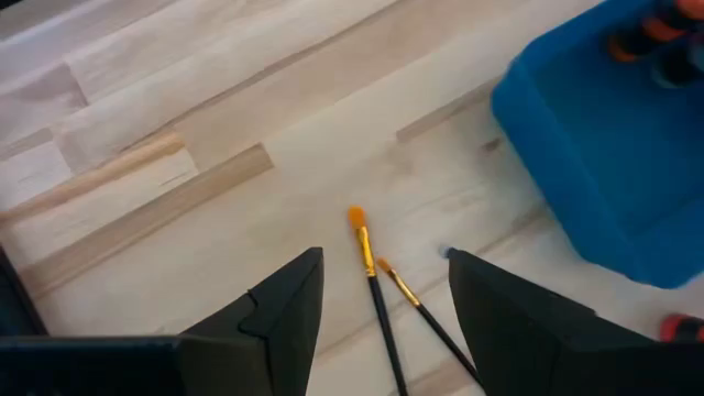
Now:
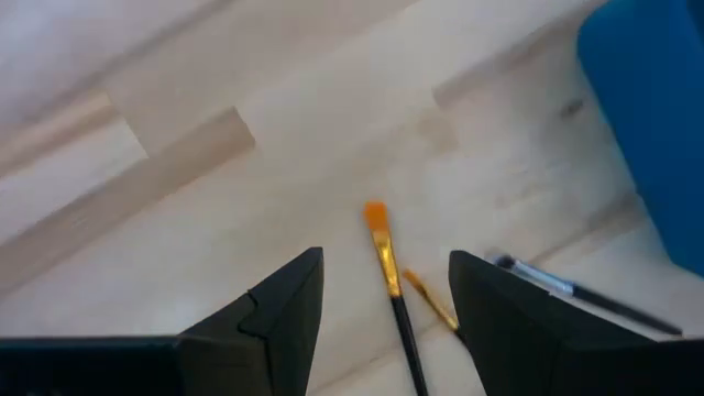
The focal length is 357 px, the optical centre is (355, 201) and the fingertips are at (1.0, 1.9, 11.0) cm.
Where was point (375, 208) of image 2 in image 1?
[356, 211]
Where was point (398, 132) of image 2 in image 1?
[372, 160]
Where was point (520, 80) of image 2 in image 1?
[456, 126]
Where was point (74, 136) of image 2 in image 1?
[151, 160]
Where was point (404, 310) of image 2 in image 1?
[379, 291]
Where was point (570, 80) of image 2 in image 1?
[489, 127]
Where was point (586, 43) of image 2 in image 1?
[497, 104]
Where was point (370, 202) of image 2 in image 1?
[352, 207]
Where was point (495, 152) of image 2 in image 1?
[440, 174]
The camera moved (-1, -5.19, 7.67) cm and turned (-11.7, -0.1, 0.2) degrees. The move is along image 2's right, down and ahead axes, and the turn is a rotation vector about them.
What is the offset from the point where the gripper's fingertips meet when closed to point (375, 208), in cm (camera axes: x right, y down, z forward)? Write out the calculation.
Match in image 1: (356, 211)
Lens distortion: small
Corrected for the turn = (356, 211) rotated by (11.7, 0.1, -0.2) degrees = (357, 137)
Disparity in y = 137 - 208 = -71 px
Pixels from centre = 137 - 201 = -64 px
Depth = (focal length × move down - pixels from centre × move ahead) / disparity = (357 × (-5.19) - (-64) × 7.67) / (-71) = (-1852.83 - (-490.88)) / (-71) = -1361.95 / (-71) = 19.2 cm
Right of the camera = (x - centre x) × depth / focal length = (375 - 355) × 19.2 / 357 = 1.1 cm
Down from the camera = (y - centre y) × depth / focal length = (208 - 201) × 19.2 / 357 = 0.4 cm
From the fingertips = (right, down, depth) - fingertips = (1.1, 0.4, 19.2) - (1.0, 1.9, 11.0) = (0.1, -1.5, 8.2) cm
Between the fingers? no
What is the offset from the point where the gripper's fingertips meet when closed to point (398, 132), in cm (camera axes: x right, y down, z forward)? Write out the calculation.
Match in image 1: (372, 160)
Lens distortion: small
Corrected for the turn = (372, 160) rotated by (11.7, 0.1, -0.2) degrees = (373, 83)
Disparity in y = 83 - 132 = -49 px
Pixels from centre = 83 - 201 = -118 px
Depth = (focal length × move down - pixels from centre × move ahead) / disparity = (357 × (-5.19) - (-118) × 7.67) / (-49) = (-1852.83 - (-905.06)) / (-49) = -947.77 / (-49) = 19.3 cm
Right of the camera = (x - centre x) × depth / focal length = (398 - 355) × 19.3 / 357 = 2.3 cm
Down from the camera = (y - centre y) × depth / focal length = (132 - 201) × 19.3 / 357 = -3.7 cm
From the fingertips = (right, down, depth) - fingertips = (2.3, -3.7, 19.3) - (1.0, 1.9, 11.0) = (1.3, -5.6, 8.3) cm
Between the fingers? no
